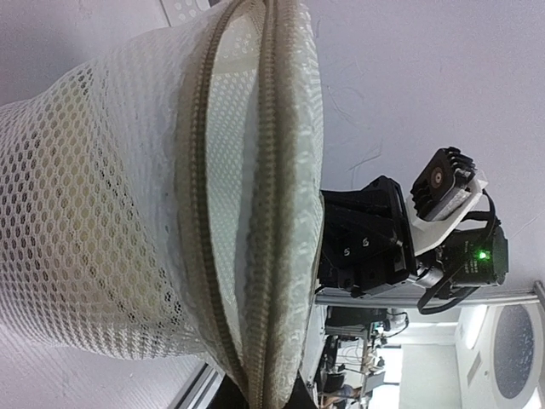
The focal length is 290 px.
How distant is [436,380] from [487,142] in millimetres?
4922

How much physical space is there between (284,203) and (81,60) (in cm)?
23.8

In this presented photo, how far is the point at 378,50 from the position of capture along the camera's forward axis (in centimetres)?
56.1

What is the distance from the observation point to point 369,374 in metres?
2.361

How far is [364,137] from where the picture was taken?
0.650 m

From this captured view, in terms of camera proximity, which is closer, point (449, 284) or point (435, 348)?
point (449, 284)

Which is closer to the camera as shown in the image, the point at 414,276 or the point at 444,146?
the point at 414,276

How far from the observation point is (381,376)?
7.519ft

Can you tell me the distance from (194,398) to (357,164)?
1.955 feet

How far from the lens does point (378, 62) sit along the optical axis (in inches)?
22.55

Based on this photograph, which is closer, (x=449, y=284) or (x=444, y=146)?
(x=449, y=284)

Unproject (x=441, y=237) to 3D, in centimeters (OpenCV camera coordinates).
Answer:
(13.8, 2.9, 19.9)

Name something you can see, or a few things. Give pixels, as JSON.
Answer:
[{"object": "tan zipper band", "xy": [274, 214]}]

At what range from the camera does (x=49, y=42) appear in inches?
6.36

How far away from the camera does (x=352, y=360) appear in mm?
2908

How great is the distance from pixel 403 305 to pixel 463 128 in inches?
20.94

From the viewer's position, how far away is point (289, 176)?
0.211ft

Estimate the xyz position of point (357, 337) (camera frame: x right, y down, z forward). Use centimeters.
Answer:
(100.1, 150.3, 283.1)
